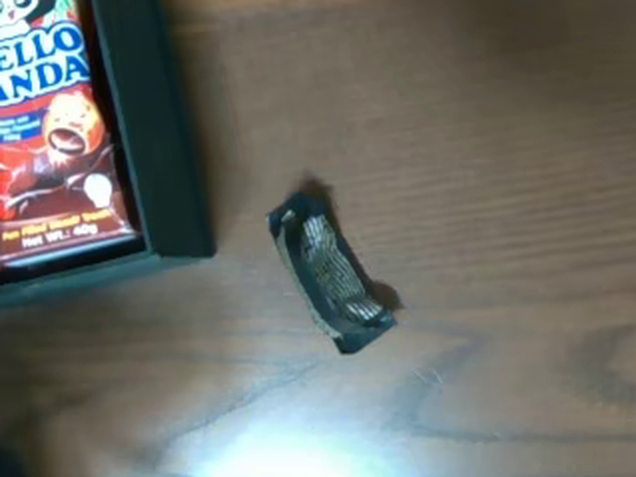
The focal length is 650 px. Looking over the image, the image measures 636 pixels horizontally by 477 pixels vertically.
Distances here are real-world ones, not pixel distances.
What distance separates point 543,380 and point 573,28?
177 mm

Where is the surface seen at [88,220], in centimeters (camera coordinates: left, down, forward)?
(9.1, -0.7, 26.2)

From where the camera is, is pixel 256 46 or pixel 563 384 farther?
pixel 256 46

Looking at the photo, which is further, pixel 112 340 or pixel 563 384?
pixel 112 340

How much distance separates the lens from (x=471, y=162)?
32.7 cm

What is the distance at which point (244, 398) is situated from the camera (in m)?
0.338

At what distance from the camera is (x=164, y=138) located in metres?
0.307

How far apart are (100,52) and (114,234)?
0.074 metres

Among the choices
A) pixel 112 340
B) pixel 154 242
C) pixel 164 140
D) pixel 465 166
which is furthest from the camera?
pixel 112 340

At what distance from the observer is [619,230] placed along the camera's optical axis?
31.5cm

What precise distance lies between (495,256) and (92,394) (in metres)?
0.225

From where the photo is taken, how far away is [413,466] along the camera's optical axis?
1.065 ft

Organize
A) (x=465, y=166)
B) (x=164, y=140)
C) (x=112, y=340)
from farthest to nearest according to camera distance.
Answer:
(x=112, y=340)
(x=465, y=166)
(x=164, y=140)

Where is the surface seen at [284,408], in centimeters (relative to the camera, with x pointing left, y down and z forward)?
(1.7, 8.8, 33.5)

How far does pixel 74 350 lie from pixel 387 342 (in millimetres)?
168

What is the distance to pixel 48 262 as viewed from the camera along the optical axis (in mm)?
266

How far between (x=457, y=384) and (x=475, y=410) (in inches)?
0.62

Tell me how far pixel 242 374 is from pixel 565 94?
0.218m

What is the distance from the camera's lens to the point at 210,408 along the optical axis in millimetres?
340

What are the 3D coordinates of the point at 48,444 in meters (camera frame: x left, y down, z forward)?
(0.146, 0.112, 0.351)

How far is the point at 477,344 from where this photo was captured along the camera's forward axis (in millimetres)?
323

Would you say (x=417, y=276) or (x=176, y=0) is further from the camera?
(x=176, y=0)

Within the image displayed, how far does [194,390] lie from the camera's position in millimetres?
341
